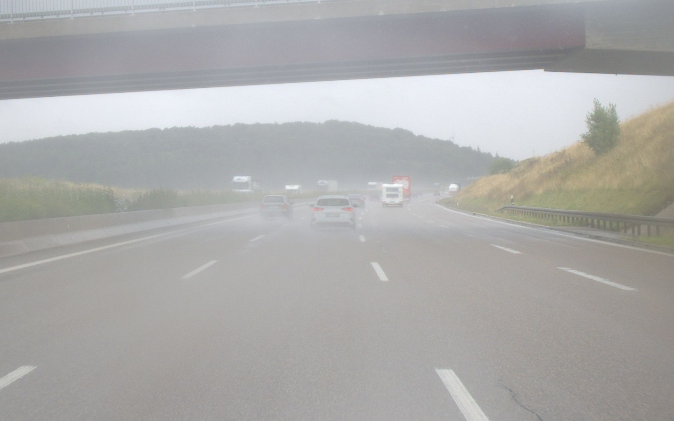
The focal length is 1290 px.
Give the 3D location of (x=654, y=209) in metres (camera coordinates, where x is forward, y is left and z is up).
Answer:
(56.98, -14.08, 0.03)

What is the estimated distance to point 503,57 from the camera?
4854 cm

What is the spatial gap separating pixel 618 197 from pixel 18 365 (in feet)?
201

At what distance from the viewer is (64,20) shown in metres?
46.2

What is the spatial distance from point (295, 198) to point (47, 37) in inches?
1009

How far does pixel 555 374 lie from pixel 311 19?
35.3 m

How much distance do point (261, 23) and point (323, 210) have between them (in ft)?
25.3

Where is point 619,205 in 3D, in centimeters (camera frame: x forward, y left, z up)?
(6705, -1476, 27)

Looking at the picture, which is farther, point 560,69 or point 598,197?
point 598,197

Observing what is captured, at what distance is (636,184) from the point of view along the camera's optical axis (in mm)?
69056

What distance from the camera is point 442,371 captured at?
1106 cm

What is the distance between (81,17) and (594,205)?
36.9 meters

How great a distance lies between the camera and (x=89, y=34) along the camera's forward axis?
4607 cm

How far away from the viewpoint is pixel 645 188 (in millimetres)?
65520

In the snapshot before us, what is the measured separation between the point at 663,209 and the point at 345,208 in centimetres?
1601

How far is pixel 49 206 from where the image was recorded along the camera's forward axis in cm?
3361

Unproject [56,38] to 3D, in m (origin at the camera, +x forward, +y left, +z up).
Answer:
(47.43, 10.36, 6.34)

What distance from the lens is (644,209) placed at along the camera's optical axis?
5966cm

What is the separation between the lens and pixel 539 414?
29.0ft
